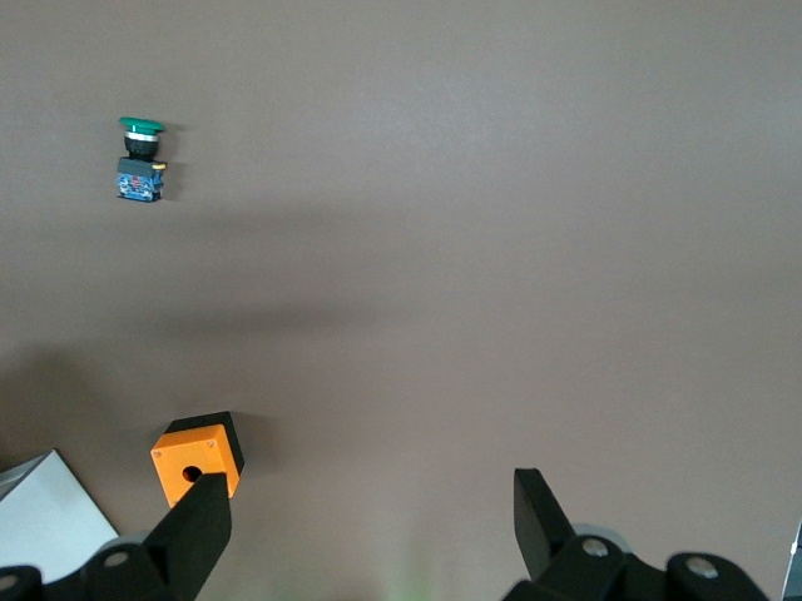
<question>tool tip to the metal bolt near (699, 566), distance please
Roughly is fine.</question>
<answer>4 inches</answer>
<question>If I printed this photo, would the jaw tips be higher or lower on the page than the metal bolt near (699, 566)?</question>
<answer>higher</answer>
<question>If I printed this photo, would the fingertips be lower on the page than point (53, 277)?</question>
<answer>yes</answer>
